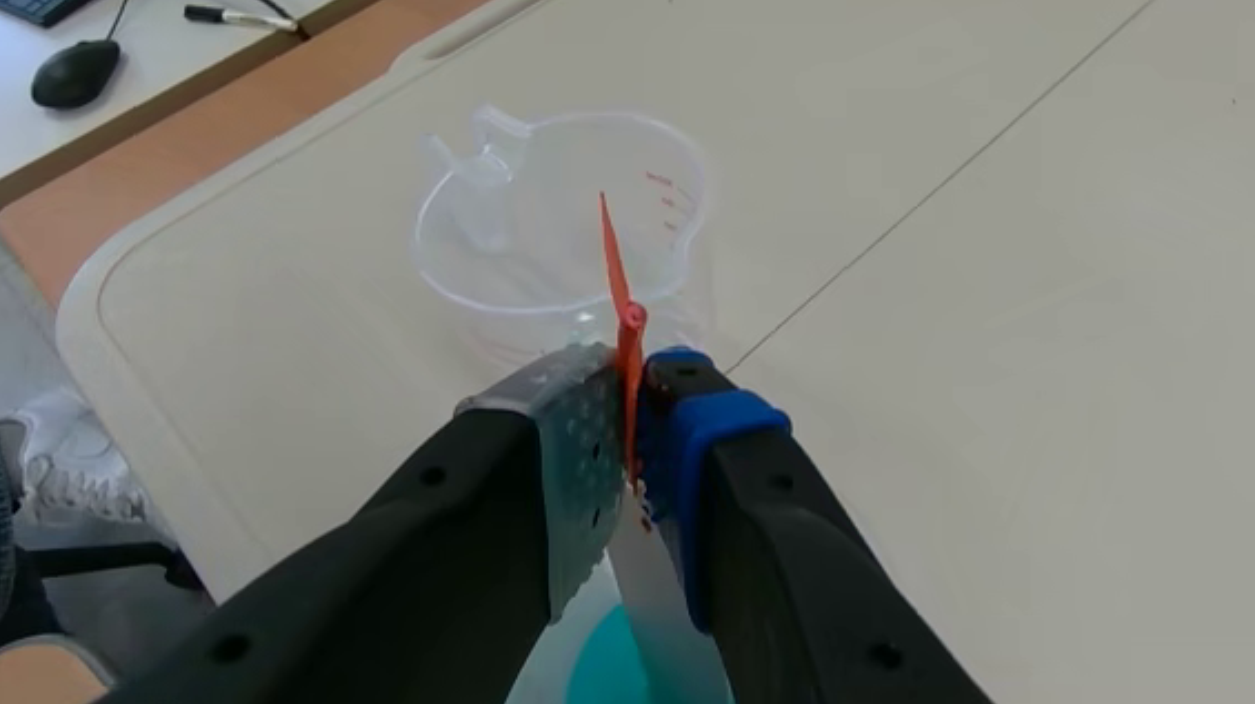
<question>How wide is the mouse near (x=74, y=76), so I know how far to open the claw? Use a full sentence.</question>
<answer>Edge to edge, the mouse near (x=74, y=76) spans 3 in.</answer>
